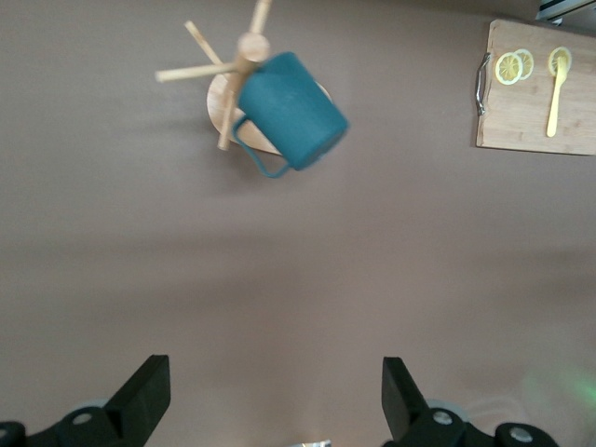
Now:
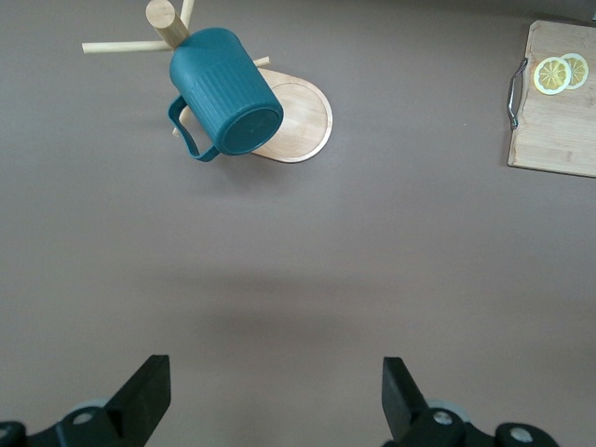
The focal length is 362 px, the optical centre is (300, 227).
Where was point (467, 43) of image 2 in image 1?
[442, 38]
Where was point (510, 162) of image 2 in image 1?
[478, 144]
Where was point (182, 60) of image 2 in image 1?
[260, 86]
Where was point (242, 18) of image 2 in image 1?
[241, 13]
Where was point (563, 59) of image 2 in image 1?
[516, 54]
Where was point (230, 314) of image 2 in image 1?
[253, 305]
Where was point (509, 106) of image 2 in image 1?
[477, 95]
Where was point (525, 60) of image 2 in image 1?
[488, 54]
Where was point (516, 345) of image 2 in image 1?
[484, 292]
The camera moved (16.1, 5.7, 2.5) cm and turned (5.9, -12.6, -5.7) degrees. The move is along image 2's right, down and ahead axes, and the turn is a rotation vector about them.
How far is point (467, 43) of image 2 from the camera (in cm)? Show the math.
In image 1: (442, 38)
Lens distortion: small
Corrected for the turn = (442, 38) rotated by (-5.9, 12.6, 5.7) degrees = (553, 83)
Shift in x = 553 - 467 = 86 px
Pixels from centre = 553 - 300 = 253 px
Depth = (focal length × move right - pixels from centre × move ahead) / shift = (362 × 16.1 - 253 × 2.5) / 86 = (5828.2 - 632.5) / 86 = 5195.7 / 86 = 60.4 cm
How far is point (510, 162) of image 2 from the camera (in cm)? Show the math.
In image 1: (478, 144)
Lens distortion: small
Corrected for the turn = (478, 144) rotated by (-5.9, 12.6, 5.7) degrees = (593, 198)
Shift in x = 593 - 510 = 83 px
Pixels from centre = 593 - 300 = 293 px
Depth = (focal length × move right - pixels from centre × move ahead) / shift = (362 × 16.1 - 293 × 2.5) / 83 = (5828.2 - 732.5) / 83 = 5095.7 / 83 = 61.4 cm
